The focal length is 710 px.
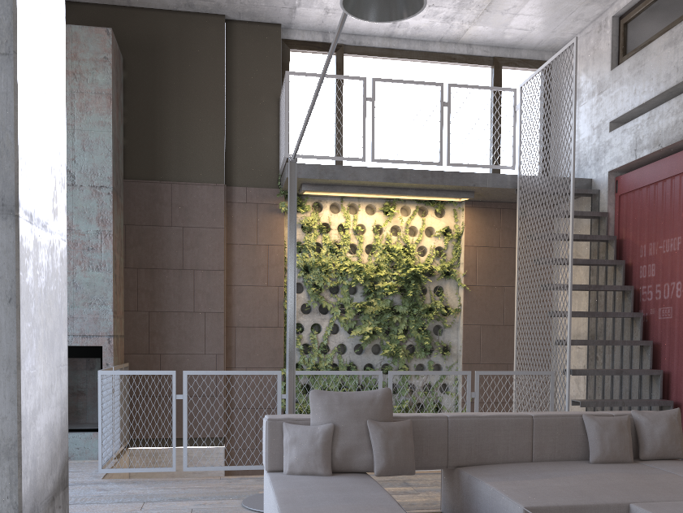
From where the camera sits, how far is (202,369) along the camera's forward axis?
8460 mm

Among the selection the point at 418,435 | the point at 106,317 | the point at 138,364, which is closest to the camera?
the point at 418,435

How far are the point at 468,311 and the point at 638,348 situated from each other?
229 cm

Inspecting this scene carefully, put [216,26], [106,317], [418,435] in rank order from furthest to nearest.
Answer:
[216,26] → [106,317] → [418,435]

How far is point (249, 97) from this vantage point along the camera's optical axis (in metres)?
9.05

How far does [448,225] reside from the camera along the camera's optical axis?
941 centimetres

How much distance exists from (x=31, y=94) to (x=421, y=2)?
2515mm

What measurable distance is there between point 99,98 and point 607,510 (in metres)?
6.48

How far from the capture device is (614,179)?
8366 mm

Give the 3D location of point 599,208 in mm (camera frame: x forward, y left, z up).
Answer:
(8482, -3027, 552)

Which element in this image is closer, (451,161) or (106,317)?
(106,317)

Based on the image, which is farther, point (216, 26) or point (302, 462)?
point (216, 26)

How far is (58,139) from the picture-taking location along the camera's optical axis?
2.11 meters

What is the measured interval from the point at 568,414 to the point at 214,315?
4813 mm

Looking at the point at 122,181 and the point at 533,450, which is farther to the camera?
the point at 122,181

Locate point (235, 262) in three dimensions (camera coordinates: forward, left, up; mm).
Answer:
(8788, 1294, -77)

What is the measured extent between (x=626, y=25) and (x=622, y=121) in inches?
40.8

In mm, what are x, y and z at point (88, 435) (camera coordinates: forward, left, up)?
(7420, 2696, -1887)

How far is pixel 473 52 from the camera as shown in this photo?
31.8 feet

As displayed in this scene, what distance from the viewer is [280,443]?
4561 millimetres

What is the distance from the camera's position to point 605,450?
4741 mm

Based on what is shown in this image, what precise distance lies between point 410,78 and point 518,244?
2.71m

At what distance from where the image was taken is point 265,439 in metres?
4.57
